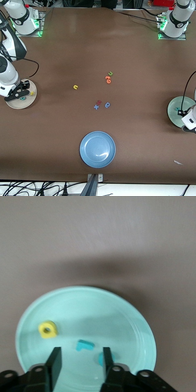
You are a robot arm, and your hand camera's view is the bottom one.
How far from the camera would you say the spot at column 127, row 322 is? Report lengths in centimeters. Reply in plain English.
The camera is separated from the spot at column 127, row 322 by 21.7 centimeters.
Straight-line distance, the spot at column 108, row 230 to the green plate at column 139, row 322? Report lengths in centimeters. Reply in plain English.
The real-world distance between the spot at column 108, row 230 and the green plate at column 139, row 322 is approximately 12.3 centimeters.
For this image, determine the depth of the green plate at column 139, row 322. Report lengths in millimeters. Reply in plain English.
The green plate at column 139, row 322 sits 205 millimeters from the camera.
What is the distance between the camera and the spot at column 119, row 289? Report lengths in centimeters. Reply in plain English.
The spot at column 119, row 289 is at a depth of 21.8 centimeters.
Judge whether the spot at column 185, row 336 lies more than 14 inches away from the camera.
no
